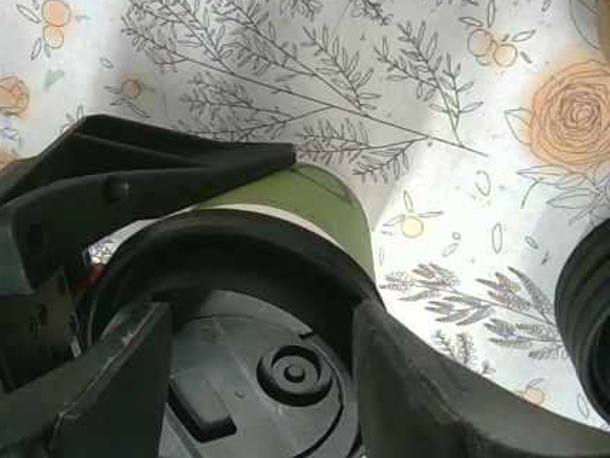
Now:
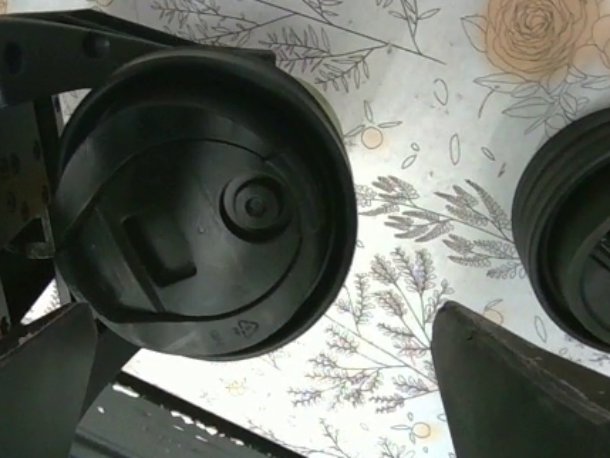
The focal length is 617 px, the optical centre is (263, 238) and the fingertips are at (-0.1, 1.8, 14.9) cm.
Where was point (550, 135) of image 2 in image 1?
[596, 225]
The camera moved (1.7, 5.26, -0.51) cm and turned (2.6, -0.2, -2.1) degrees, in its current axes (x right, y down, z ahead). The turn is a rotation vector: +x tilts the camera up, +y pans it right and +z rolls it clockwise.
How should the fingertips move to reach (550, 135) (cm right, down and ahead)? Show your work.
Match in image 1: (596, 225)
Lens distortion: small
Without the rotation = (596, 225) rotated by (-2.6, 0.2, 2.1) degrees = (599, 265)
Disparity in y = 265 - 135 = 130 px
Pixels from centre = 265 - 238 = 27 px
Depth = (focal length * move down - pixels from centre * move ahead) / disparity = (617 * 5.26 - 27 * (-0.51)) / 130 = (3245.42 - (-13.77)) / 130 = 3259.19 / 130 = 25.1 cm
Right of the camera = (x - centre x) * depth / focal length = (550 - 263) * 25.1 / 617 = 11.7 cm
Down from the camera = (y - centre y) * depth / focal length = (135 - 238) * 25.1 / 617 = -4.2 cm
From the fingertips = (right, down, depth) - fingertips = (11.7, -4.2, 25.1) - (-0.1, 1.8, 14.9) = (11.8, -6.0, 10.2) cm
Between the fingers? no
